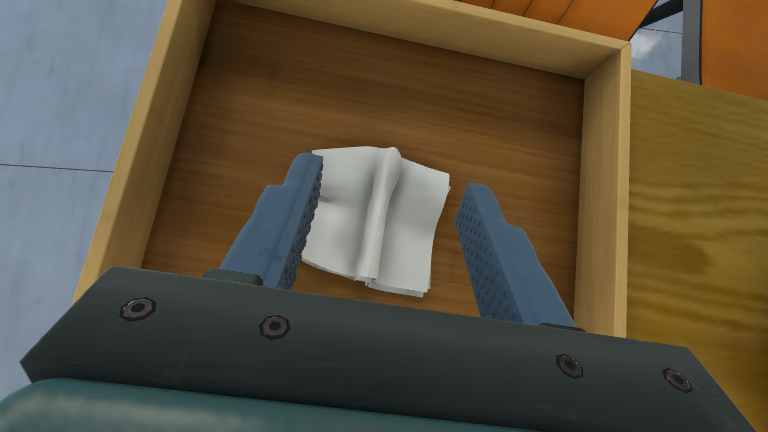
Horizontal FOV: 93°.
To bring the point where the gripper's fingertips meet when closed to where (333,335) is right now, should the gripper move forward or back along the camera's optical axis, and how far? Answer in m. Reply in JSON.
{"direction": "back", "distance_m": 0.093}

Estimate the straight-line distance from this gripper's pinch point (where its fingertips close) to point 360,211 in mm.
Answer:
37

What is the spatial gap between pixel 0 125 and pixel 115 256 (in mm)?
1125

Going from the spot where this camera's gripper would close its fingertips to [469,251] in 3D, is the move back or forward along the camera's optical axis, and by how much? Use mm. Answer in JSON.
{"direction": "back", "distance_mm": 20}

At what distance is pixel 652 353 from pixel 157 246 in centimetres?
18.9

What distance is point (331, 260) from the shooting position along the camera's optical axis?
0.176 metres

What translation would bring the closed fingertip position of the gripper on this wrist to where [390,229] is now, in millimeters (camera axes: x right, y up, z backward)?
(0, -18, -33)

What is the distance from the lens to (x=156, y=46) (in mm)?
161

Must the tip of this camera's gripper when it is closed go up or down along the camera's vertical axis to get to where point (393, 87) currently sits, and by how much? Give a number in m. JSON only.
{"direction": "up", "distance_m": 0.061}

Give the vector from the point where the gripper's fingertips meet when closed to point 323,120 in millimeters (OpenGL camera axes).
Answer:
(-36, 40, -42)

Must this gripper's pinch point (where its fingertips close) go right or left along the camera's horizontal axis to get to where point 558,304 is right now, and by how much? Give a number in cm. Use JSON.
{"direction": "right", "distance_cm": 4.2}

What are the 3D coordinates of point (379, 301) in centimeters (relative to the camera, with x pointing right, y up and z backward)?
(-0.2, -4.2, -18.1)

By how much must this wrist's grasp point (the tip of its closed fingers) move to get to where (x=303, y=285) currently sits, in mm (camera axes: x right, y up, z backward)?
(-43, -45, -26)

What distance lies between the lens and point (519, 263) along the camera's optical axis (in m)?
0.107

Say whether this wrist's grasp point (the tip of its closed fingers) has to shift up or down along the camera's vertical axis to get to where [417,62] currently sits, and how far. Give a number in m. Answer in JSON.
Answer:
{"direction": "up", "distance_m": 0.076}

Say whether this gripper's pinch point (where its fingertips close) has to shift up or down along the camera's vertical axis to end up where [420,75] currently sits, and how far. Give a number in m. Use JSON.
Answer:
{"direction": "up", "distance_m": 0.069}

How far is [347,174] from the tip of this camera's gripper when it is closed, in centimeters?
3.6

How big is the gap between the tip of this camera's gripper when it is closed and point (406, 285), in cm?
5.4

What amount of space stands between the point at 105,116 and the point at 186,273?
1003 mm

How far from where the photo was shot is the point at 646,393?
0.202ft
